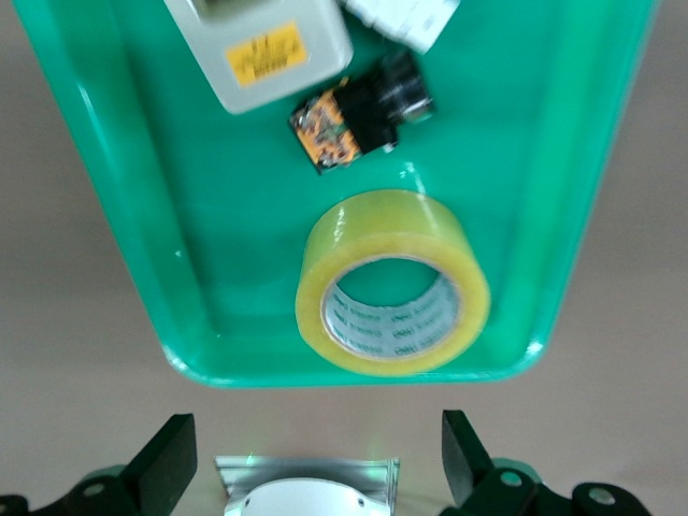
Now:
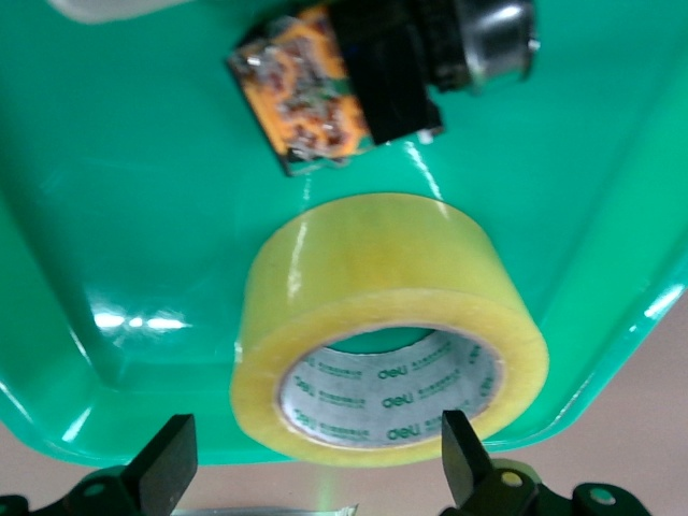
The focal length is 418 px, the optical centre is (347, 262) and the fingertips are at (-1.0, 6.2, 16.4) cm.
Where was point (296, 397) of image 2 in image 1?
[334, 319]
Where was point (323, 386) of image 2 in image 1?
[352, 321]
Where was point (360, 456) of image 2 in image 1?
[377, 365]
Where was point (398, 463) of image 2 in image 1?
[404, 375]
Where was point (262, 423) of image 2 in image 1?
[314, 330]
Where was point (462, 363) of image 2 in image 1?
[444, 302]
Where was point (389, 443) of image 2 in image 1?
[396, 356]
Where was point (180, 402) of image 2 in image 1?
[262, 344]
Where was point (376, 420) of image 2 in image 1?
[388, 343]
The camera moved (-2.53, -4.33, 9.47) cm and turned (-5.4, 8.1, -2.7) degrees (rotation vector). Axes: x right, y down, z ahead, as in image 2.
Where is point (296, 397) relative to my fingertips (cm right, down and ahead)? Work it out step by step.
Match in image 1: (334, 319)
Lens distortion: small
Without the rotation = (334, 319) rotated by (5.4, -8.1, 2.7) degrees = (273, 278)
Shift in y = 278 - 397 = -119 px
Pixels from centre = 278 - 262 = 16 px
Depth = (focal length * move down - pixels from centre * move ahead) / shift = (418 * (-4.33) - 16 * 9.47) / (-119) = (-1809.94 - 151.52) / (-119) = -1961.46 / (-119) = 16.5 cm
Right of the camera = (x - centre x) * depth / focal length = (296 - 347) * 16.5 / 418 = -2.0 cm
Down from the camera = (y - centre y) * depth / focal length = (397 - 262) * 16.5 / 418 = 5.3 cm
Offset = (right, down, depth) - fingertips = (-2.0, 5.3, 16.5) - (-1.0, 6.2, 16.4) = (-1.0, -0.9, 0.1) cm
Would closing now pinch that exact spot? yes
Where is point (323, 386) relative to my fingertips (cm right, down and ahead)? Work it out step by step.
Match in image 1: (352, 321)
Lens distortion: small
Without the rotation = (352, 321) rotated by (5.4, -8.1, 2.7) degrees = (291, 280)
Shift in y = 280 - 386 = -106 px
Pixels from centre = 280 - 262 = 18 px
Depth = (focal length * move down - pixels from centre * move ahead) / shift = (418 * (-4.33) - 18 * 9.47) / (-106) = (-1809.94 - 170.46) / (-106) = -1980.4 / (-106) = 18.7 cm
Right of the camera = (x - centre x) * depth / focal length = (323 - 347) * 18.7 / 418 = -1.1 cm
Down from the camera = (y - centre y) * depth / focal length = (386 - 262) * 18.7 / 418 = 5.5 cm
Offset = (right, down, depth) - fingertips = (-1.1, 5.5, 18.7) - (-1.0, 6.2, 16.4) = (-0.1, -0.7, 2.3) cm
Would closing now pinch that exact spot? no
